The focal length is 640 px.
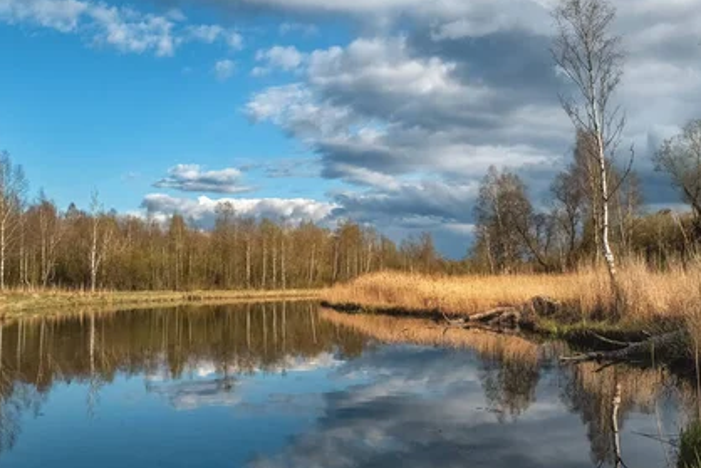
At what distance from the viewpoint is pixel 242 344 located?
19.5 metres

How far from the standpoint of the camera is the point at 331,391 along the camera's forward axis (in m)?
11.5

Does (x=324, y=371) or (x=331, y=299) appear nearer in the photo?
(x=324, y=371)

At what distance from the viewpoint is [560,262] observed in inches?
1602

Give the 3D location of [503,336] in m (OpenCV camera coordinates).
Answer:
(4.50, 3.03, 19.18)

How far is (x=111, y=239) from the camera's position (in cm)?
5542

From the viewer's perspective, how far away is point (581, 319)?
18.3 meters

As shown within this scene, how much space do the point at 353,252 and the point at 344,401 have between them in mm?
60724

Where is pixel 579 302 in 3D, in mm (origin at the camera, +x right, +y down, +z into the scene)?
(6574, 1993, 18893)

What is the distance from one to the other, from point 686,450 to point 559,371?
6.34m

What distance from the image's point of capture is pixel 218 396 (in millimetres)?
11068

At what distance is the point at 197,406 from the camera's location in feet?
33.5

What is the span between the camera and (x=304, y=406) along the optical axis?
33.2 ft

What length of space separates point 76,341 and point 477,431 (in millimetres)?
15609

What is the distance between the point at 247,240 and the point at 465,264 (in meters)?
22.3

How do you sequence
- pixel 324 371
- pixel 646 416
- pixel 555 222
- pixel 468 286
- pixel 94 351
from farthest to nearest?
pixel 555 222, pixel 468 286, pixel 94 351, pixel 324 371, pixel 646 416

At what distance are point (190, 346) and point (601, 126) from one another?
13.2 metres

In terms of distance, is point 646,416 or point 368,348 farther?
point 368,348

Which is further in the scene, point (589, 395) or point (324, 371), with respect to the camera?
point (324, 371)

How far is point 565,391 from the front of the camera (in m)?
10.7

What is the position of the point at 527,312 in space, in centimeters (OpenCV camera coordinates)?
(565, 254, 2093)

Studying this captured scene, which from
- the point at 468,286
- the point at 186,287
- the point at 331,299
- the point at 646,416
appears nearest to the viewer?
the point at 646,416

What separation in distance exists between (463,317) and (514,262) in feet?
68.7
